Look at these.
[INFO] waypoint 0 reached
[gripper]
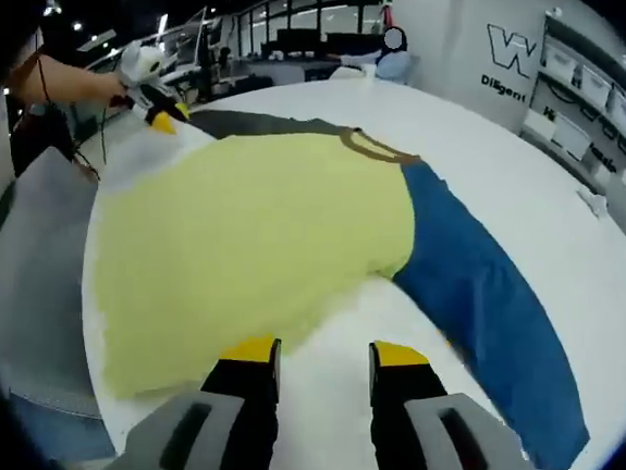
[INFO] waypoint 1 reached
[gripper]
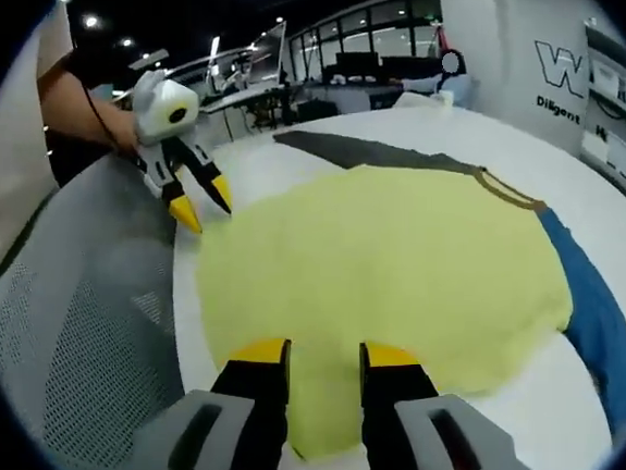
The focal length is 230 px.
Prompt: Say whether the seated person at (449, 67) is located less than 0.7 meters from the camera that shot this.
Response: No

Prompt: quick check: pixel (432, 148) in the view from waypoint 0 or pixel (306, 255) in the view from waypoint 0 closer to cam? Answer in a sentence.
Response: For pixel (432, 148) in the view from waypoint 0 versus pixel (306, 255) in the view from waypoint 0, closer to the camera is pixel (306, 255) in the view from waypoint 0.

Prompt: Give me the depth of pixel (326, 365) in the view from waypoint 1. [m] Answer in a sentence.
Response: From the lens, pixel (326, 365) in the view from waypoint 1 is about 0.134 meters away.

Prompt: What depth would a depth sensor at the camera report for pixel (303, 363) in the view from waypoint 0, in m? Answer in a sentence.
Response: The z-distance from the camera to pixel (303, 363) in the view from waypoint 0 is 0.130 meters.

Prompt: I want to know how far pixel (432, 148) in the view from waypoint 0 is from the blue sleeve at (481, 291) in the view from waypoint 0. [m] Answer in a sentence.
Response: From pixel (432, 148) in the view from waypoint 0 to the blue sleeve at (481, 291) in the view from waypoint 0 it is 0.289 meters.

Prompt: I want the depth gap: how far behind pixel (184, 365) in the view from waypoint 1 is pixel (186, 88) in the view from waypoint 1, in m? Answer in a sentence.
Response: The extra depth of pixel (186, 88) in the view from waypoint 1 over pixel (184, 365) in the view from waypoint 1 is 0.055 meters.

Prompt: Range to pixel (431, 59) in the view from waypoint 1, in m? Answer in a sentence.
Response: The distance between the lens and pixel (431, 59) in the view from waypoint 1 is 1.696 meters.

